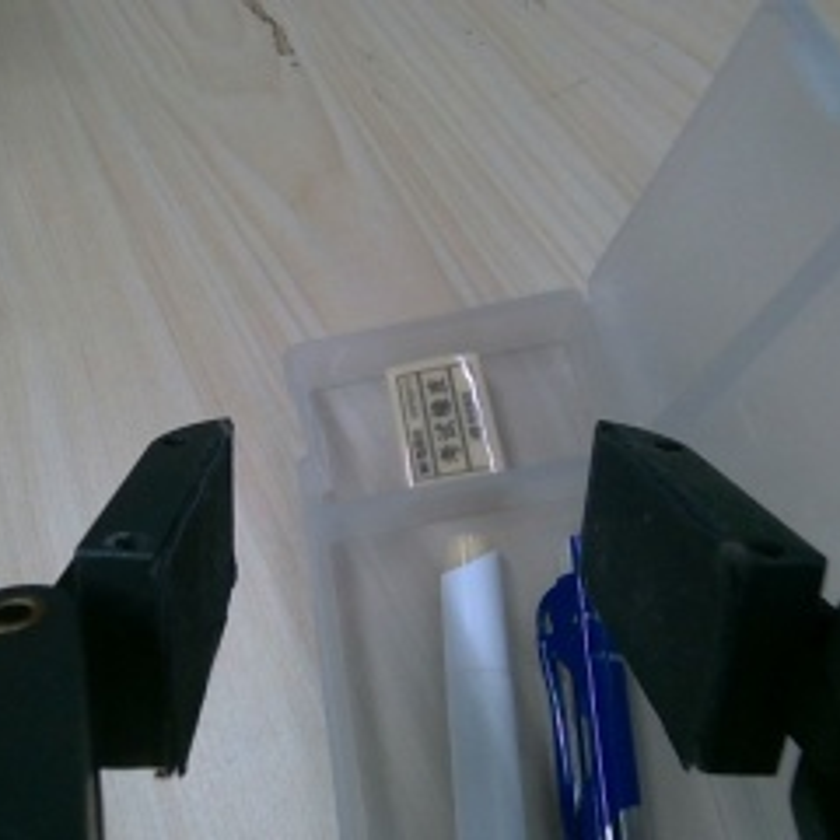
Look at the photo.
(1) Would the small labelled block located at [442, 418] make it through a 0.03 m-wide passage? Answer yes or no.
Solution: yes
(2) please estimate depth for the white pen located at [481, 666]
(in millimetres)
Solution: about 150 mm
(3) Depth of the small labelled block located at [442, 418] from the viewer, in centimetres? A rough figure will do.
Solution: about 17 cm
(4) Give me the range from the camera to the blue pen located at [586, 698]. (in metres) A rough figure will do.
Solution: about 0.14 m
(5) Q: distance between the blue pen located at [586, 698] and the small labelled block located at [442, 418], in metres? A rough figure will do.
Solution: about 0.07 m
